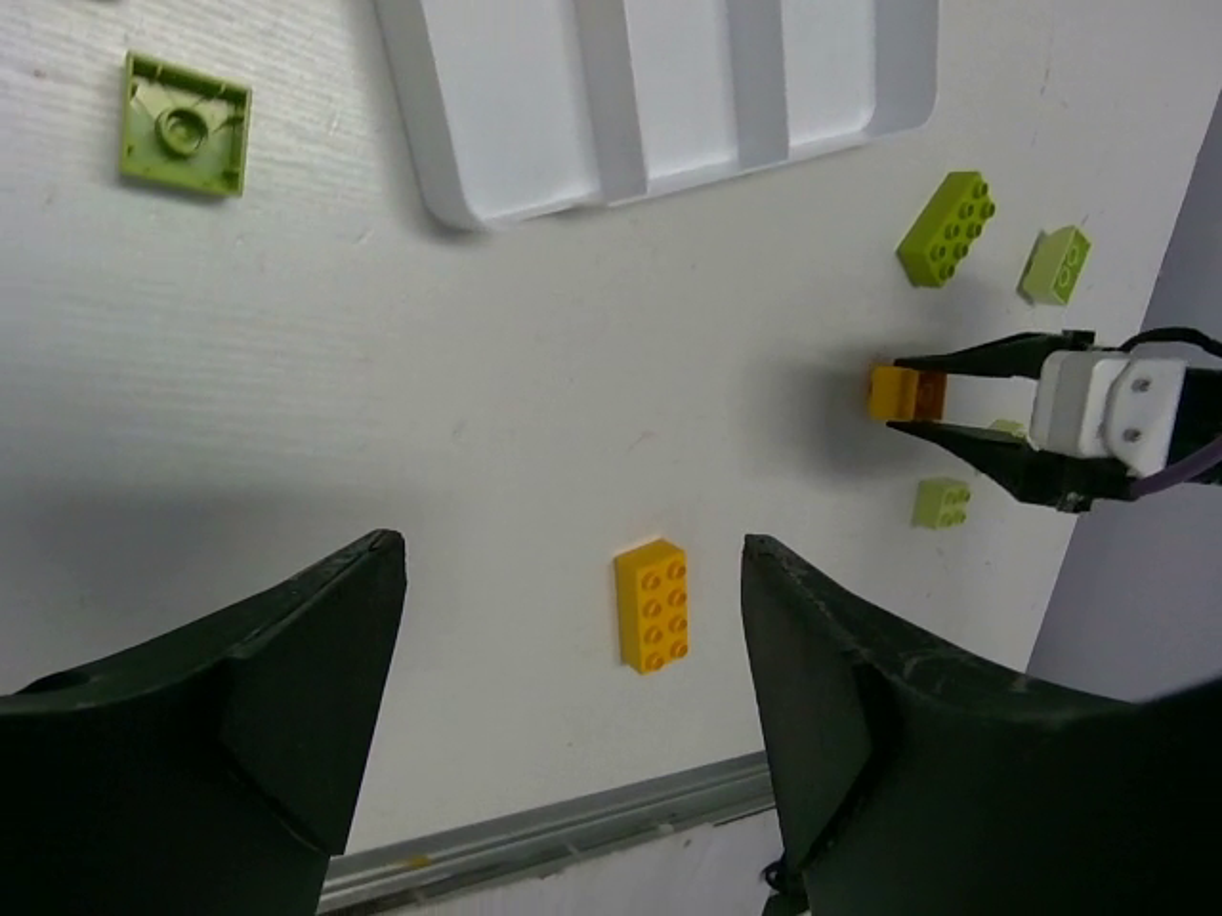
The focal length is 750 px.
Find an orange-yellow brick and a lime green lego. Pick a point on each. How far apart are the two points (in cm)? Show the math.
Orange-yellow brick: at (652, 573), depth: about 37.4 cm
Lime green lego: at (184, 115), depth: about 21.6 cm
Gap across the image: about 21.5 cm
Depth gap = 37.4 - 21.6 = 15.8 cm
Distance = sqrt(gap across the image^2 + depth gap^2) = sqrt(21.5^2 + 15.8^2) = 26.7 cm
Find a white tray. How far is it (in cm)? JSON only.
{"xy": [545, 105], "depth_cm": 29.3}
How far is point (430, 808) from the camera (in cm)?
36.0
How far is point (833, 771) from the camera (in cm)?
9.0
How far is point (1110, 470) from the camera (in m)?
0.31
